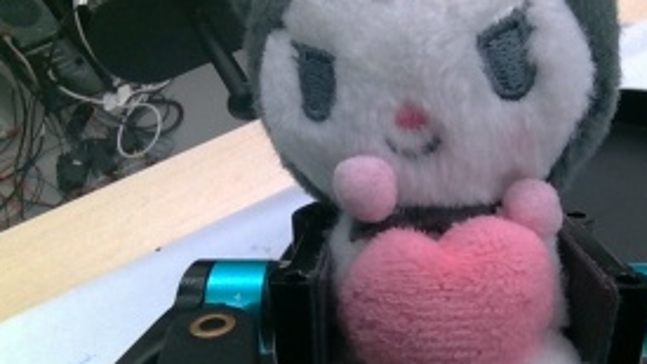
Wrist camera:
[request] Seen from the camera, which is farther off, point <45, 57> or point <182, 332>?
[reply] Point <45, 57> lies farther out.
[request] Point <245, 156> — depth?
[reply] Depth: 37.5 centimeters.
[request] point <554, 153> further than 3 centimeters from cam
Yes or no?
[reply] Yes
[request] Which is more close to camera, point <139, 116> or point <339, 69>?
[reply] point <339, 69>
